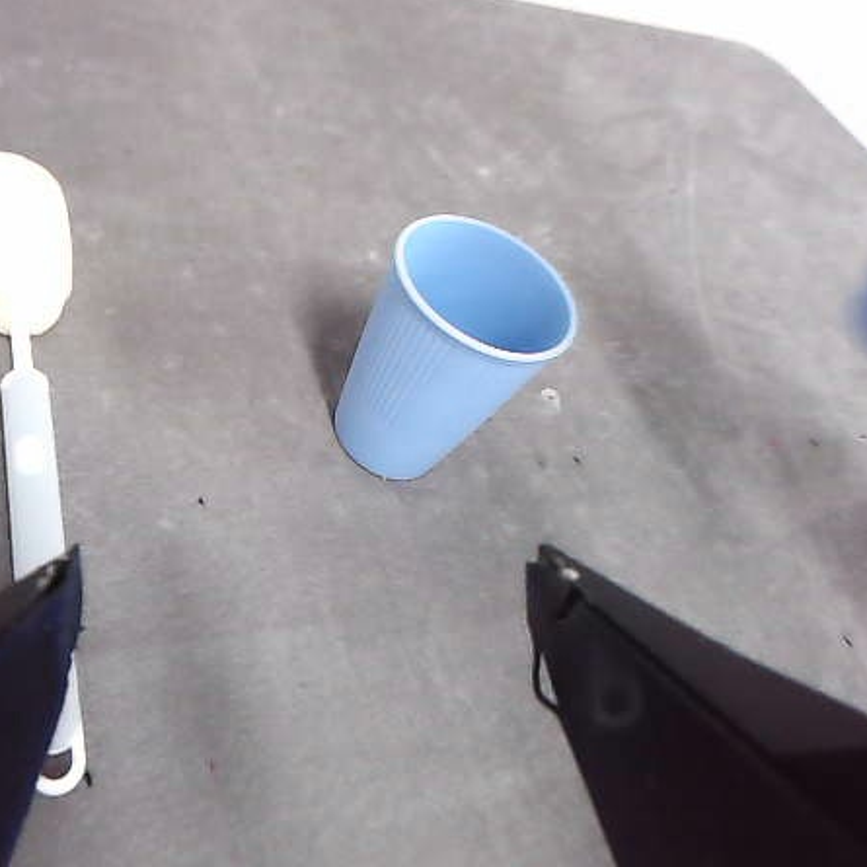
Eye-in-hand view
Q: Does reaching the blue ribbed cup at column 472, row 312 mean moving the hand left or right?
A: right
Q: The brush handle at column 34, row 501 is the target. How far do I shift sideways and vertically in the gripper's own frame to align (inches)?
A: left: 4 in, then down: 3 in
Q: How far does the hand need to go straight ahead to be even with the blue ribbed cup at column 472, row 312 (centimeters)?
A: 29 cm
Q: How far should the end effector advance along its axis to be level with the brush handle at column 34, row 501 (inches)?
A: 7 in
